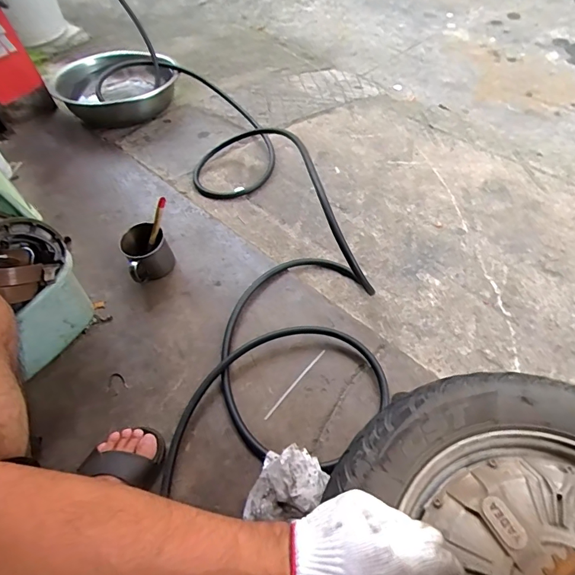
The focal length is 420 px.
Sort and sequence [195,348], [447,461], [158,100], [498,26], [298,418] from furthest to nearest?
1. [498,26]
2. [158,100]
3. [195,348]
4. [298,418]
5. [447,461]

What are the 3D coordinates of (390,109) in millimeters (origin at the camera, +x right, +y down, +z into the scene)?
(353, -607, 1441)

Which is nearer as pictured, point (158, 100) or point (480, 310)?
point (480, 310)

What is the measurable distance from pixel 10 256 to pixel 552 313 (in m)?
0.96

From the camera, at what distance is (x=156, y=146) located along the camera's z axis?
1161 mm

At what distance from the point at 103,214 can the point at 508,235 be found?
37.38 inches

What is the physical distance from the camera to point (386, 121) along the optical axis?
1351 millimetres

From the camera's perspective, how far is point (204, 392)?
2.359 feet

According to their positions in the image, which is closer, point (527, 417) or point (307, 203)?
point (527, 417)

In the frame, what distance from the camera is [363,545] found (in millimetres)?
321

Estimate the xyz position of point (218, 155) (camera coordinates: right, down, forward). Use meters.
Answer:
(-0.182, -0.349, 1.113)

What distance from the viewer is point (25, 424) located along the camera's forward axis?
39.1 cm

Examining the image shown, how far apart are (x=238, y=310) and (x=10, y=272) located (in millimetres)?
370

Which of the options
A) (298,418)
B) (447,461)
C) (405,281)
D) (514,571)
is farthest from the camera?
(405,281)

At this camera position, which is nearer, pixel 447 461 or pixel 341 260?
pixel 447 461

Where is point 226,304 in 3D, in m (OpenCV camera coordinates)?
(-0.118, 0.033, 0.815)

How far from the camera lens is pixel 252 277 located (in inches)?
33.59

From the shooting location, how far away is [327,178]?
1.08 metres

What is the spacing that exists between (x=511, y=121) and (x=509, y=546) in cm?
142.8

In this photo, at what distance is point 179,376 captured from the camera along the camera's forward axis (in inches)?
29.59

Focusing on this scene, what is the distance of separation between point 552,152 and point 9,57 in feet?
5.25

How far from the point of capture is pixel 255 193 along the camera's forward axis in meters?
1.03

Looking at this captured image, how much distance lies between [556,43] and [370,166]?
128.4 cm
